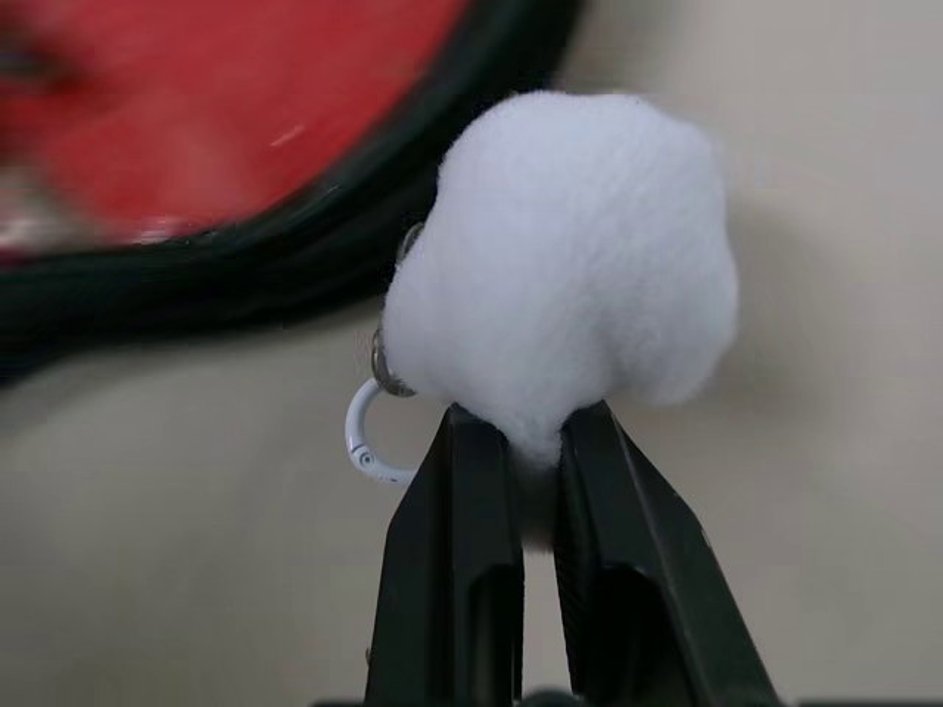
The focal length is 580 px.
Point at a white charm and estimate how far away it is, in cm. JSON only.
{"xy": [569, 258], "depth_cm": 6.8}
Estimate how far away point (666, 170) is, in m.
0.072
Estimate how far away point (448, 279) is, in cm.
7.4
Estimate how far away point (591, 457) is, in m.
0.068
